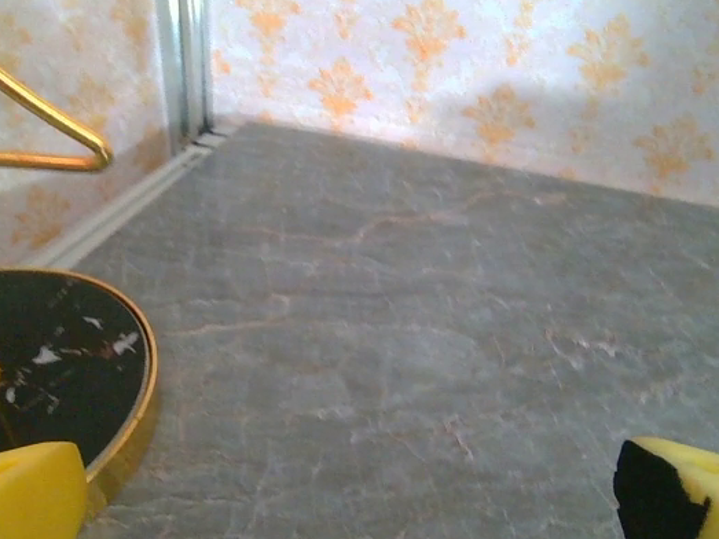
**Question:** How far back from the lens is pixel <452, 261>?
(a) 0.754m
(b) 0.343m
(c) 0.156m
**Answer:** b

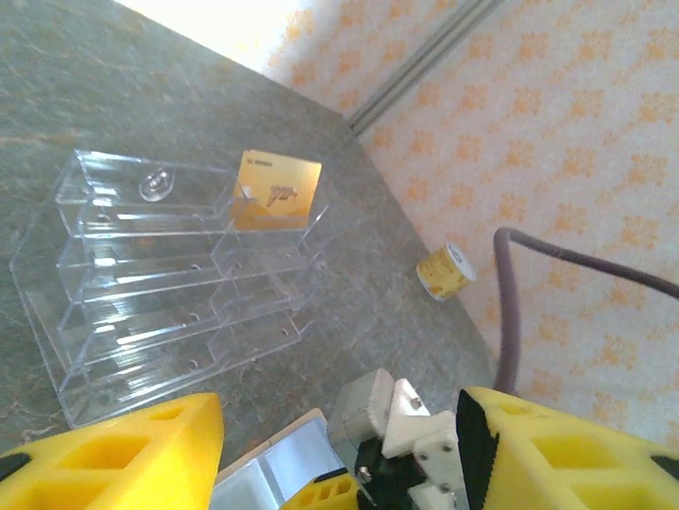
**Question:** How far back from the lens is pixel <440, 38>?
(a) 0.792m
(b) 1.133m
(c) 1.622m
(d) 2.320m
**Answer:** a

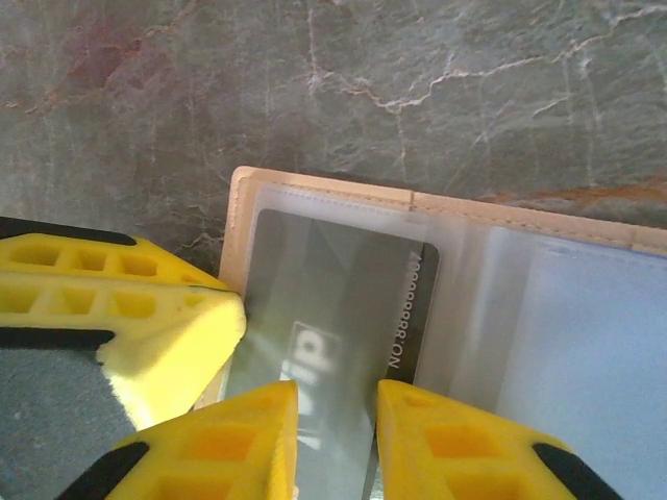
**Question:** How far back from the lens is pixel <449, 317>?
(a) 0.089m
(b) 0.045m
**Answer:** a

